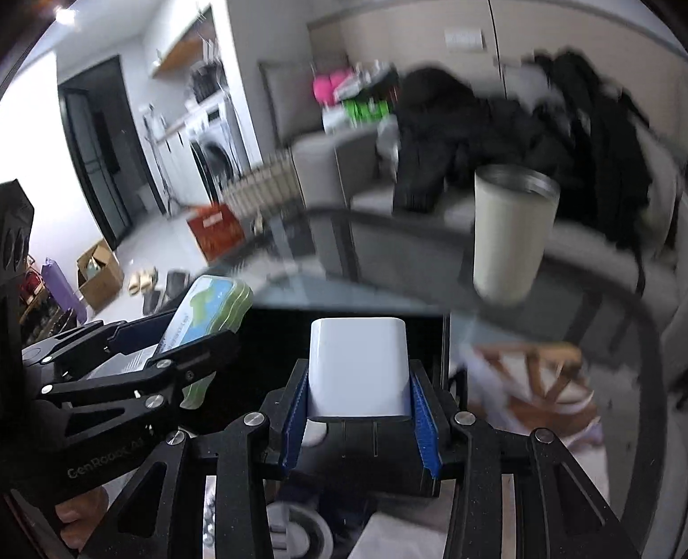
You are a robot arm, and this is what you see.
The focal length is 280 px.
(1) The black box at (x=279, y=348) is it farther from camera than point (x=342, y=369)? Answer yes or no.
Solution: Yes.
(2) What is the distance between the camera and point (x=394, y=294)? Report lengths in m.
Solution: 0.322
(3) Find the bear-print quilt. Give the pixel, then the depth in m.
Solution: Bear-print quilt not found.
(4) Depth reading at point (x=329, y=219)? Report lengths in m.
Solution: 0.519
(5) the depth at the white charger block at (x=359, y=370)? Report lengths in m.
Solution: 0.101
